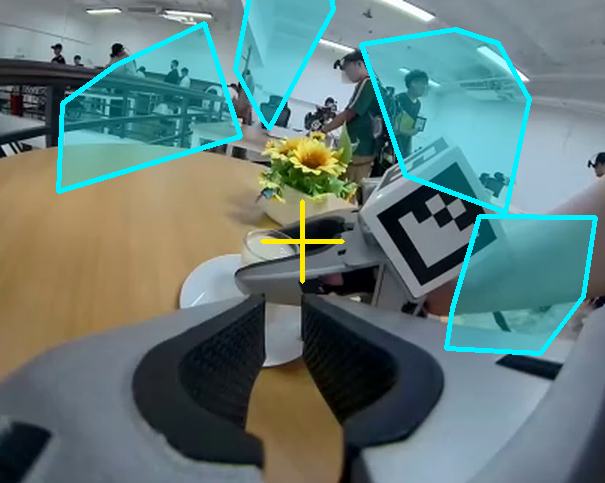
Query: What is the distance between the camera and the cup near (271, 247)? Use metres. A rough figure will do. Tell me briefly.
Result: I'd say 0.2 m.
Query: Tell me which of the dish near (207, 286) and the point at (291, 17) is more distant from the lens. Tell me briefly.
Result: The point at (291, 17) sits farther back.
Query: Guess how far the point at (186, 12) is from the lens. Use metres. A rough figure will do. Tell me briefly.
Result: Maybe 3.0 m.
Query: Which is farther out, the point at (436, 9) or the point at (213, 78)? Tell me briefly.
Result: The point at (213, 78) is deeper.
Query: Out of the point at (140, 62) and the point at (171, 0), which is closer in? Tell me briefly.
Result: That's the point at (171, 0).
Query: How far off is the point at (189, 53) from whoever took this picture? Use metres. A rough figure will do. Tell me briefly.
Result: About 3.9 m from the camera.
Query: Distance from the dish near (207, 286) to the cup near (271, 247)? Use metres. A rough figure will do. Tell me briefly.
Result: Best guess: 0.1 m.
